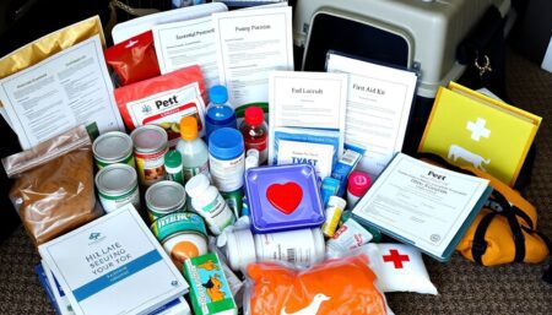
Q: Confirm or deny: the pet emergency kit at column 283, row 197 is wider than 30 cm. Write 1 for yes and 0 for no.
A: 0
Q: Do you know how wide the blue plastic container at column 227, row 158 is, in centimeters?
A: 7.1 cm
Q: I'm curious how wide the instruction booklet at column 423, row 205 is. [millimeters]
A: 241 mm
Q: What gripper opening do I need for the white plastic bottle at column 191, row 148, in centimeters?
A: 5.8 cm
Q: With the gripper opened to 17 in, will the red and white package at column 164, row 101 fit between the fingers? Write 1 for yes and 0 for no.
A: 1
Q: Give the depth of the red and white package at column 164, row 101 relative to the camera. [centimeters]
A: 191.8 cm
